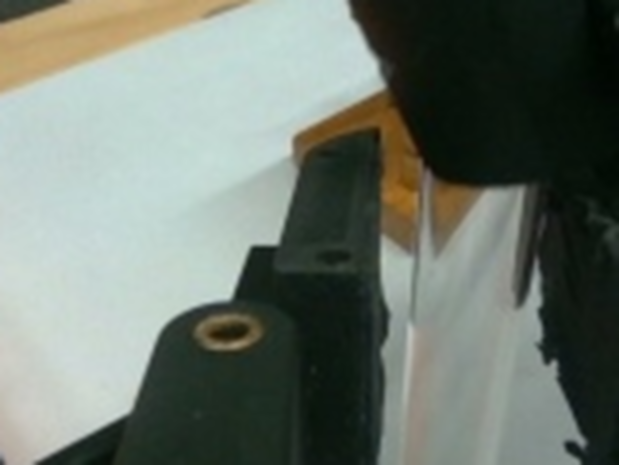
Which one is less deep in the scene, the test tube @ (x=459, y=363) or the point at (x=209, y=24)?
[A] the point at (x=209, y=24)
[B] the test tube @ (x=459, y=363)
[B]
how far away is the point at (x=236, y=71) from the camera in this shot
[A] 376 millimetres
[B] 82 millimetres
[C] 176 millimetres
[A]
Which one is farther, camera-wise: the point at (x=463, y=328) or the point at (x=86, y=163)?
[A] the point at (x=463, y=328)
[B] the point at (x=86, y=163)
[B]
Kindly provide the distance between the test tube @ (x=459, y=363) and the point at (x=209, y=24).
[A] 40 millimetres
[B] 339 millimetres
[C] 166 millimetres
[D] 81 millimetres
[B]
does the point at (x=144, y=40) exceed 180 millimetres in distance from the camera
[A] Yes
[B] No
[A]
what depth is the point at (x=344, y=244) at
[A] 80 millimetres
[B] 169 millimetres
[A]
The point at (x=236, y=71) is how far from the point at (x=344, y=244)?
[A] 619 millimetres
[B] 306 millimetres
[B]
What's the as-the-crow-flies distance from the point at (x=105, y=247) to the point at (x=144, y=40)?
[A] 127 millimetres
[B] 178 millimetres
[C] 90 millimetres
[B]
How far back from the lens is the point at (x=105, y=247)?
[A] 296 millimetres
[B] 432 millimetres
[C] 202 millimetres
[A]
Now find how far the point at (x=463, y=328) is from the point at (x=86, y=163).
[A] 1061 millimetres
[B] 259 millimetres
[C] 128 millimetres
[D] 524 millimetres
[B]
